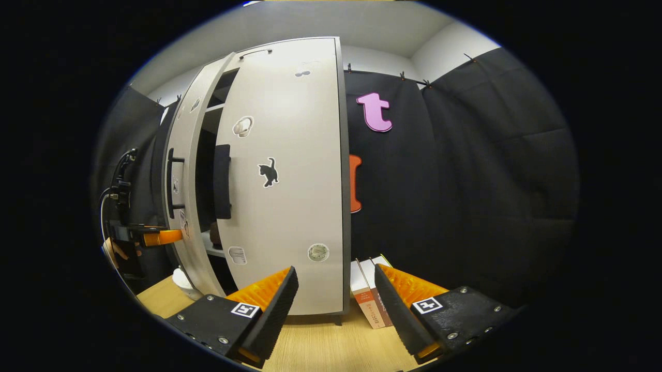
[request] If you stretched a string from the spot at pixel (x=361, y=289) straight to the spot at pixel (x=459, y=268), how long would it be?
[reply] About 0.716 m, straight-line.
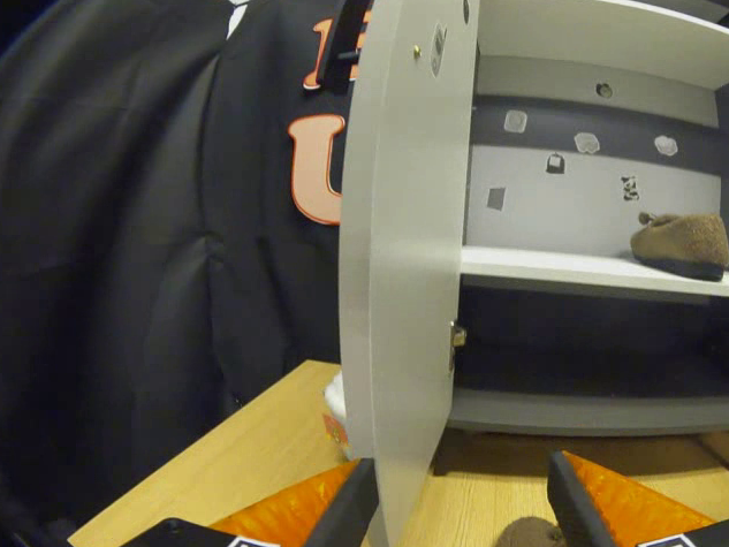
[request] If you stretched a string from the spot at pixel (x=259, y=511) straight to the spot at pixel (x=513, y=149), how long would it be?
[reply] About 0.690 m, straight-line.
